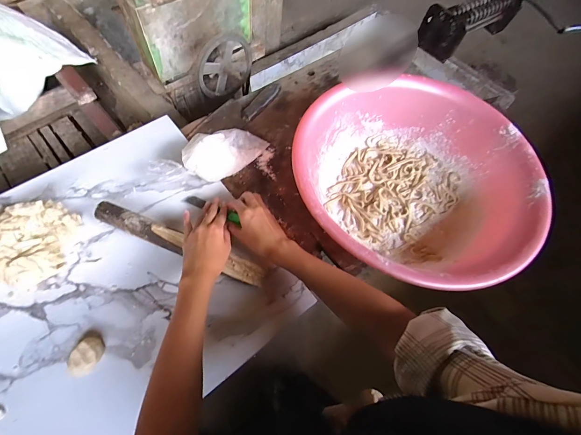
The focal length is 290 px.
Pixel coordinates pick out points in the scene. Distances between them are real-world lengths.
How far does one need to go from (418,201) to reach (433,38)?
27.5cm

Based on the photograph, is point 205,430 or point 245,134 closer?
point 245,134

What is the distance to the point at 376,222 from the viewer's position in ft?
1.800

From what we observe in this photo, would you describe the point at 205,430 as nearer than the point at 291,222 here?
No

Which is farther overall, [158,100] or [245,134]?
[158,100]

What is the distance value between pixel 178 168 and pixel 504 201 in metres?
0.576

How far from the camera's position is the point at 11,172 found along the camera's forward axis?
38.52 inches

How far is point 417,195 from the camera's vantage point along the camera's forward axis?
57.8cm

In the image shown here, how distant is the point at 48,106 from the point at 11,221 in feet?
2.315

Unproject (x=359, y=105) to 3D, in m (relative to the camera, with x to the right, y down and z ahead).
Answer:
(0.137, -0.224, 0.589)

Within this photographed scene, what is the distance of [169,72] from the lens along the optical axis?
0.891 m

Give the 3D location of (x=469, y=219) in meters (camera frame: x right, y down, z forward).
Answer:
(0.338, 0.003, 0.555)

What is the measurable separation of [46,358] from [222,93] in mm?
838

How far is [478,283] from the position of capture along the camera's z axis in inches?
15.89

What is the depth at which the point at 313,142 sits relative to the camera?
525 mm

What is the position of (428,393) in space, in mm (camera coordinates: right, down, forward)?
(132, 168, 282)

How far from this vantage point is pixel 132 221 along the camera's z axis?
1.589 feet

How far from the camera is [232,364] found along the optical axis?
43.6 cm

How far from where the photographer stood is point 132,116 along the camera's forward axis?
1.103m

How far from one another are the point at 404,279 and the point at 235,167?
353 mm

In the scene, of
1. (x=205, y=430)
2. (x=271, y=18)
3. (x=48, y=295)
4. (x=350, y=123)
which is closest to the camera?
(x=48, y=295)

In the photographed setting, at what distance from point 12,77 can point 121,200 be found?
62.5 cm

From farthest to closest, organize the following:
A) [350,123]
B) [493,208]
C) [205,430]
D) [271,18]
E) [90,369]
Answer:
[271,18] > [205,430] > [350,123] > [493,208] > [90,369]
